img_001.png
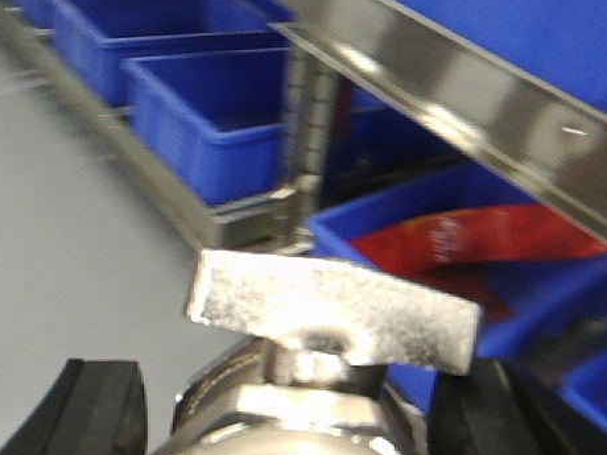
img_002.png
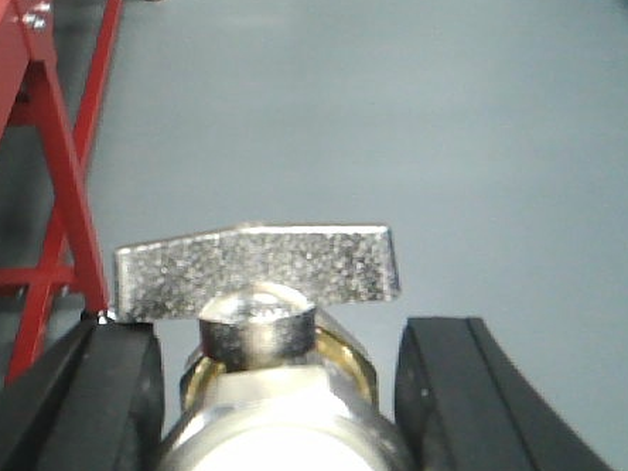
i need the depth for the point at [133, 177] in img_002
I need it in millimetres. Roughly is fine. about 1683 mm
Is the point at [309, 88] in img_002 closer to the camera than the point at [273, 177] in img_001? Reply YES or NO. NO
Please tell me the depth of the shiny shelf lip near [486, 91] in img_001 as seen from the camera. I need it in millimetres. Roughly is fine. about 684 mm
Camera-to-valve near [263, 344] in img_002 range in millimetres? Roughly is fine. about 113 mm
